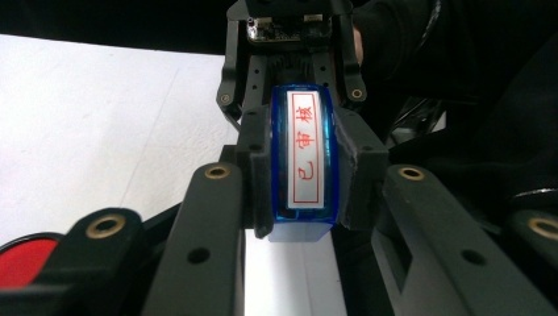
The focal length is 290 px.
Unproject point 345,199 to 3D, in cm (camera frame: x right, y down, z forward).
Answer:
(2.0, 1.2, 8.4)

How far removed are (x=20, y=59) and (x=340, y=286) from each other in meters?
0.534

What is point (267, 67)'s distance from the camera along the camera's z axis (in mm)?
164

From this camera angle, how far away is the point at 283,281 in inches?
9.28

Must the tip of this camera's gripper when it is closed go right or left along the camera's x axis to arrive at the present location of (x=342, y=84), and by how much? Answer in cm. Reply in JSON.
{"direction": "right", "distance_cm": 3.0}

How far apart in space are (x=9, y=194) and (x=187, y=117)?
191 millimetres

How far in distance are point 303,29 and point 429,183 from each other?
0.121 meters

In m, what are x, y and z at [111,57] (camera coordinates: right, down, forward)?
(-0.272, -0.164, 0.459)

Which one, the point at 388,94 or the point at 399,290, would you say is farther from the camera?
the point at 388,94

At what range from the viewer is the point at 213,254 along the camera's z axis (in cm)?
5.2

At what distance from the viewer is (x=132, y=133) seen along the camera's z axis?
339 mm

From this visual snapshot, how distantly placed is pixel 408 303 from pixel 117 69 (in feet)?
1.623

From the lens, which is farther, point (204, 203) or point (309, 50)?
point (309, 50)

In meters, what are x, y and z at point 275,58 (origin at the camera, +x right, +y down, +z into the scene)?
(-0.002, -0.058, 0.167)

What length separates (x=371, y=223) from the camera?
87 millimetres

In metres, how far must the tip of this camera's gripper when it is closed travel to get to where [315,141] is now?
0.028

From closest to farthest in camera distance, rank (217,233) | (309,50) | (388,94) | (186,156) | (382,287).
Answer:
(217,233)
(309,50)
(382,287)
(186,156)
(388,94)

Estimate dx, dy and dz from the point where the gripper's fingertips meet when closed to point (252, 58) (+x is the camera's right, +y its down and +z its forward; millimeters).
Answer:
(-20, -53, 56)

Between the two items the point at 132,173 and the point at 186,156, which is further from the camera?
the point at 186,156

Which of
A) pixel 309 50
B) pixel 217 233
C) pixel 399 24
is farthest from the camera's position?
pixel 399 24

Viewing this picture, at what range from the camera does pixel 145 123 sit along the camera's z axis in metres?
0.357

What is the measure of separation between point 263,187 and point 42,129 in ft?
1.196

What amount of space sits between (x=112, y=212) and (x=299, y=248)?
215 millimetres

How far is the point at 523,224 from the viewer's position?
6.3cm

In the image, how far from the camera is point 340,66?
6.22 inches

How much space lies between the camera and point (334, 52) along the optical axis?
6.42 inches

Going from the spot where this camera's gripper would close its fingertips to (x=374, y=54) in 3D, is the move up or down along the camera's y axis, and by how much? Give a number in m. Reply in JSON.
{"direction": "up", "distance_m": 0.094}
